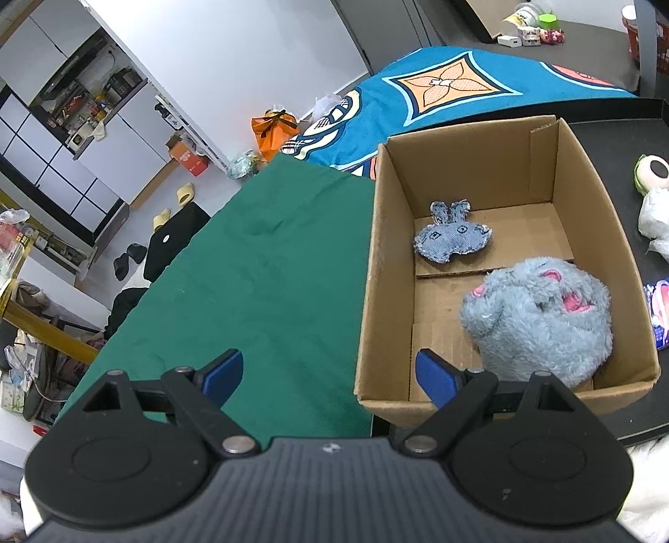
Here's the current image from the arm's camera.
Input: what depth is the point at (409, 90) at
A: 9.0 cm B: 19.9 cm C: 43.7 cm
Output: C: 43.7 cm
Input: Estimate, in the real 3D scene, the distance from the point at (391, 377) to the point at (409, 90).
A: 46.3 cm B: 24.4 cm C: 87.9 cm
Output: A: 46.3 cm
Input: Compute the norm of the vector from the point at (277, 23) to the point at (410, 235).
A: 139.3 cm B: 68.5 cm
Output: A: 139.3 cm
